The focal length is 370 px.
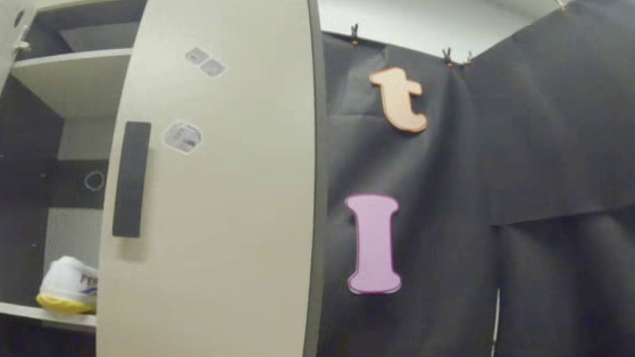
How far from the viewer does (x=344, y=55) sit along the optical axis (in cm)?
130.8

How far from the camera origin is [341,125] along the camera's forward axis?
1.146m

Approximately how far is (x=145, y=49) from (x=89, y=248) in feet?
1.502

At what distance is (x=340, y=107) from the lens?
3.882ft

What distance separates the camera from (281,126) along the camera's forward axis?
1.541 ft

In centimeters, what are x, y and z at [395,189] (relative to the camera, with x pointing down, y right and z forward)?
(2.8, 24.0, 109.8)

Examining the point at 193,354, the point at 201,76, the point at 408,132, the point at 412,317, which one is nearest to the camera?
the point at 193,354

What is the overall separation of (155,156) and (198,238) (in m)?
0.126

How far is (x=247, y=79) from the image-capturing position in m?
0.479

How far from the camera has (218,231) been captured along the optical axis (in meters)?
0.403

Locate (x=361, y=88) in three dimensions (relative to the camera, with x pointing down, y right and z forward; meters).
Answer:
(-0.362, 0.167, 1.245)

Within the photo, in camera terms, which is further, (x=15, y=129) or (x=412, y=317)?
(x=412, y=317)

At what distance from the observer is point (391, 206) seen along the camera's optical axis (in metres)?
1.074

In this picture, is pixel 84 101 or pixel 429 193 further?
pixel 429 193

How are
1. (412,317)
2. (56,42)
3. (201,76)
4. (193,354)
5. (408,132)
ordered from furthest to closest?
(408,132) > (412,317) > (56,42) > (201,76) > (193,354)

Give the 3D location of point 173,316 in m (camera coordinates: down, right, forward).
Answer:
(0.174, -0.160, 0.358)

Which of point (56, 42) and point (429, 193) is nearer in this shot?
point (56, 42)

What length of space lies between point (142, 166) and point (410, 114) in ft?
3.395

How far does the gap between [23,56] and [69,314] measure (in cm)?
52.7

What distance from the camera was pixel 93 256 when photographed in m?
0.605

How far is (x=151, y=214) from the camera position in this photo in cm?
38.5

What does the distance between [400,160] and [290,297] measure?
827mm

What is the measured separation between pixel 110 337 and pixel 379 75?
4.067 feet
